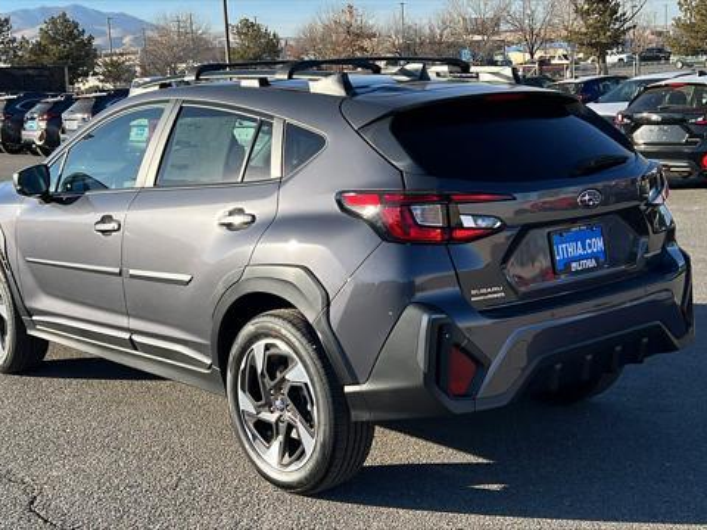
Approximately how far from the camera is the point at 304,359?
12.4 feet

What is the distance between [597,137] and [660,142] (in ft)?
28.6

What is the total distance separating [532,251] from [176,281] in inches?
64.1

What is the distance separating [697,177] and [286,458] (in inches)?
396

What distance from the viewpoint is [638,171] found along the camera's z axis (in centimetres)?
427

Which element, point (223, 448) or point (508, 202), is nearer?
point (508, 202)

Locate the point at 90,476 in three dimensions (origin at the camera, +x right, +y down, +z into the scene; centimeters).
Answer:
(-117, 94, 426)

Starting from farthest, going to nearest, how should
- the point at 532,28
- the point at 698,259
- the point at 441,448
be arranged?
the point at 532,28, the point at 698,259, the point at 441,448

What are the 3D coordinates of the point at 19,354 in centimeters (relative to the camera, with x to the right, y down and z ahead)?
(-198, 53, 569)

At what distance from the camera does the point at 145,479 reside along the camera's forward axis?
166 inches

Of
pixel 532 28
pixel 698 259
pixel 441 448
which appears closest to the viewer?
pixel 441 448

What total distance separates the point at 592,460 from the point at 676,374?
4.45 ft

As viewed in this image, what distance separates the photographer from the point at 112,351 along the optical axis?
4.97 metres

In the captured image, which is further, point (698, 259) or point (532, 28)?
point (532, 28)

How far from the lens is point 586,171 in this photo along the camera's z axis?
4020 millimetres

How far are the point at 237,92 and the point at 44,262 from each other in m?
1.64

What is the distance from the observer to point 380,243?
3572 mm

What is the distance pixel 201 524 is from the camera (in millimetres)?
3766

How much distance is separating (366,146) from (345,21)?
50.3 metres

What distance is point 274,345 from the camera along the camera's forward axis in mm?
3957

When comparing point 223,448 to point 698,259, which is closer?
point 223,448

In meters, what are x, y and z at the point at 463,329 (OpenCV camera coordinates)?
(0.40, 0.23, 3.52)

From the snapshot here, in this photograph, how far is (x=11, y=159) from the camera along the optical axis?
2556cm
